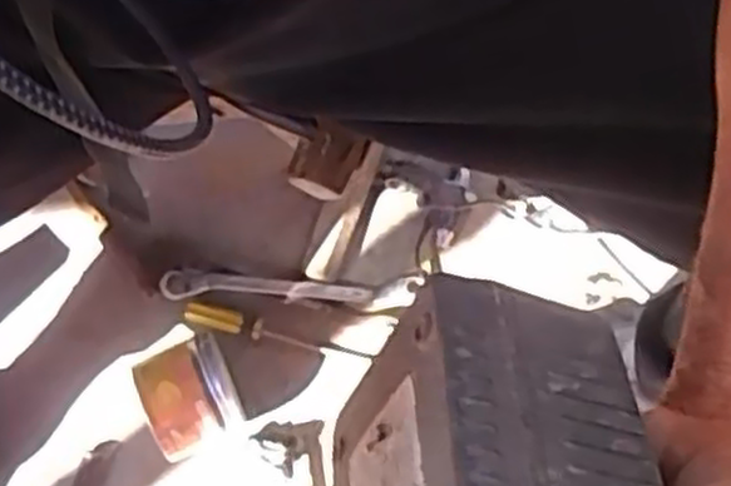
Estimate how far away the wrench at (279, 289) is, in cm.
79.9
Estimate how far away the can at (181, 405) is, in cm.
73.5
